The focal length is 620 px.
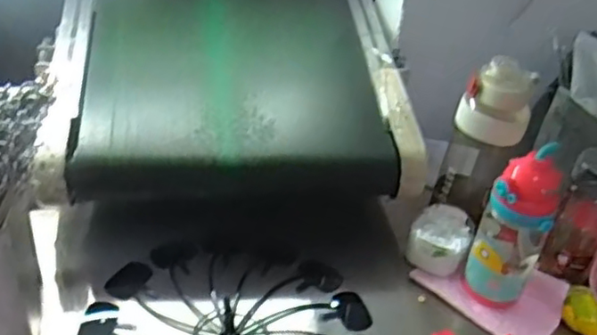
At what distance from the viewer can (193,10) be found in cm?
94.9

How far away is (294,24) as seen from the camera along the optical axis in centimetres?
97.0

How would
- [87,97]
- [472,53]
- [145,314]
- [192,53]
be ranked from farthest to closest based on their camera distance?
[472,53] > [192,53] > [87,97] > [145,314]

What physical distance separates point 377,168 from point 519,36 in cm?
39.9

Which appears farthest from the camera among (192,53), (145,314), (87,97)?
(192,53)

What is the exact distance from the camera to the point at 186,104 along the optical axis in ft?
2.673

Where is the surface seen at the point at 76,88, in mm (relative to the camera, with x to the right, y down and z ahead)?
(-287, -102, 806)

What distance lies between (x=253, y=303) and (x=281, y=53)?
0.371m

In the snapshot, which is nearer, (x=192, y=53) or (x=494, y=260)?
(x=494, y=260)

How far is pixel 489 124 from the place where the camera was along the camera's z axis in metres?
0.782

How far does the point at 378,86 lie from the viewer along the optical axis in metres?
0.882

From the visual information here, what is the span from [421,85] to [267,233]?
15.28 inches

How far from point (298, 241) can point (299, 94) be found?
0.205 meters

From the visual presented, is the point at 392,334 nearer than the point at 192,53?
Yes

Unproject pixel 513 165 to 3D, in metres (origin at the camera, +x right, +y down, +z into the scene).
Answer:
(0.243, -0.003, 0.706)

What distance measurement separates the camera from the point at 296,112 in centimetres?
83.3

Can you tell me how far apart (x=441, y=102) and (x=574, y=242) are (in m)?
0.353

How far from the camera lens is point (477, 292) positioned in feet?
2.592

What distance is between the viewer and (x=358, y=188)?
32.10 inches

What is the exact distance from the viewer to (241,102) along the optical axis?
830mm

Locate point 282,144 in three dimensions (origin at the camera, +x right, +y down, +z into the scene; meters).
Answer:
(-0.020, -0.029, 0.795)

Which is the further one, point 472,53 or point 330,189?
point 472,53

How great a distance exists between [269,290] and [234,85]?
28.0 cm
